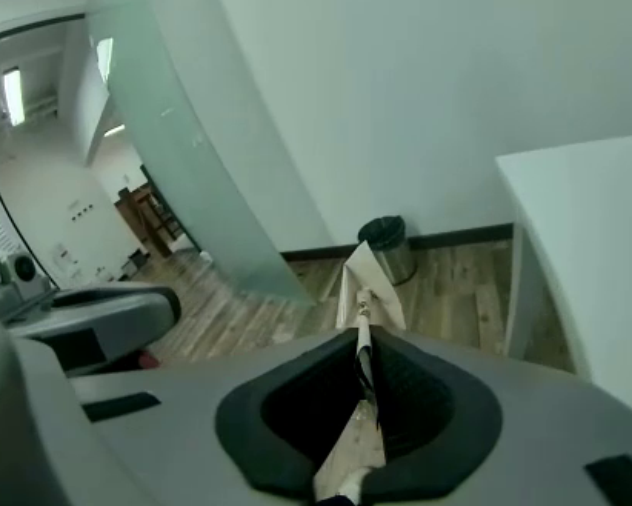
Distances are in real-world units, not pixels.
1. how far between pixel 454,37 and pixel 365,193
about 0.824 meters
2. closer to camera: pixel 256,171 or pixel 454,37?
pixel 454,37
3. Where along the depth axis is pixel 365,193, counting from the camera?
about 1.159 meters
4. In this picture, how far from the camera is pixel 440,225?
about 1.096 meters
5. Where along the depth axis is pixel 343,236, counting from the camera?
about 1.440 meters
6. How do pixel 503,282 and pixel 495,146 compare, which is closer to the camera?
pixel 495,146
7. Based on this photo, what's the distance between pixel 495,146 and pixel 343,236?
about 0.983 meters
